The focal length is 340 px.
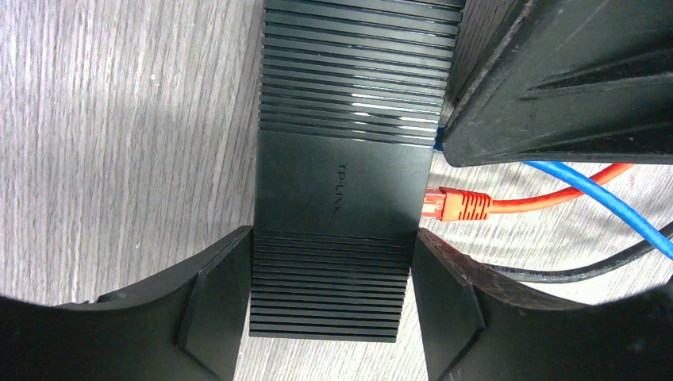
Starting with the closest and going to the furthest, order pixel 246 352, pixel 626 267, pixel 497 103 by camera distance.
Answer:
pixel 497 103
pixel 246 352
pixel 626 267

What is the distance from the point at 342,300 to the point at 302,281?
1.9cm

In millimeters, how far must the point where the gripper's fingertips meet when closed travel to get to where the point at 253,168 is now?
43

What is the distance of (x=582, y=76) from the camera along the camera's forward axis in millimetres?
92

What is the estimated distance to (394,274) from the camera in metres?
0.14

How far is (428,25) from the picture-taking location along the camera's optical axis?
113 millimetres

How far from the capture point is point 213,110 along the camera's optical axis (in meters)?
0.14

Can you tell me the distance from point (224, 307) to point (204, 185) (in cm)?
6.2

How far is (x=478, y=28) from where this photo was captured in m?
0.15

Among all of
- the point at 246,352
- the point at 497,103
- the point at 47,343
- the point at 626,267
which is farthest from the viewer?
the point at 626,267

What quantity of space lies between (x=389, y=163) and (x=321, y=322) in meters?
0.07

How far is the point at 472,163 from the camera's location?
0.412ft

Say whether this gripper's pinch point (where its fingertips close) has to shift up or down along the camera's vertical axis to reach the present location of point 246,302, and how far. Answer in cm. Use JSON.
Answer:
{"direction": "down", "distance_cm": 2.4}

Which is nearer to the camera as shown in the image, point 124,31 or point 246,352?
point 124,31

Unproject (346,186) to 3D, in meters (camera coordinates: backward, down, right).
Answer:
(-0.129, -0.002, 0.004)

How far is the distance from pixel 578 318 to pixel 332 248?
0.323ft

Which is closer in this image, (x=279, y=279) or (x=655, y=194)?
(x=279, y=279)

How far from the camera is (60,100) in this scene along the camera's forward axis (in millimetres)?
129

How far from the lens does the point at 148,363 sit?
0.07m

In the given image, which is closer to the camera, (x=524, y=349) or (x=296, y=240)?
(x=524, y=349)

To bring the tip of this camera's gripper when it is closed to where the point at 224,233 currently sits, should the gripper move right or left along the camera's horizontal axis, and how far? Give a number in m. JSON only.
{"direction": "left", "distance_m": 0.048}

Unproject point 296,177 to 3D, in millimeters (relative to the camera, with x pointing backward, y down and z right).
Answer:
(-127, -5, -15)

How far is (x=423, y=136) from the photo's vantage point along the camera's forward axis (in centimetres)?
12.5

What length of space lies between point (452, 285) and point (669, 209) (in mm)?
199

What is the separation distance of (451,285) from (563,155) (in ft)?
0.19

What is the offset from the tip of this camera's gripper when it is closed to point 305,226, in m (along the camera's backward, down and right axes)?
(0.016, -0.005, -0.009)

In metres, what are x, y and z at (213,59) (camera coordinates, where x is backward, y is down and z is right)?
(-0.133, -0.052, -0.048)
